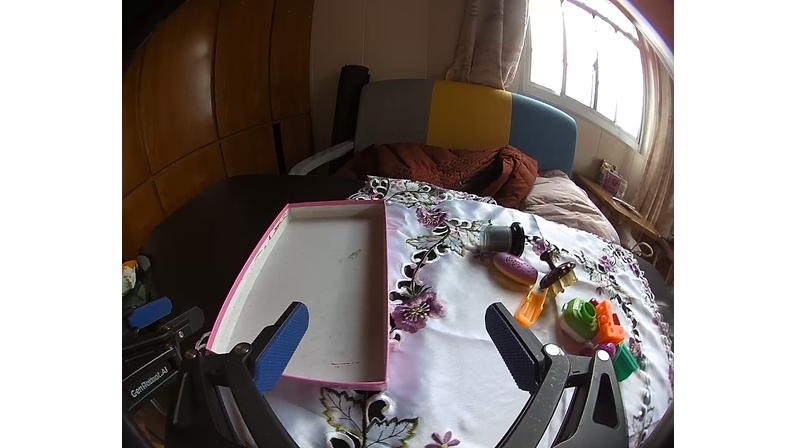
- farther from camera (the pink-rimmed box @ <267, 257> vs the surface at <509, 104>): the surface at <509, 104>
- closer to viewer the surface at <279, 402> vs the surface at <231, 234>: the surface at <279, 402>
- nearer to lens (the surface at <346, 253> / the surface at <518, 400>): the surface at <518, 400>
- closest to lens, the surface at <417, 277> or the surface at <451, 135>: the surface at <417, 277>
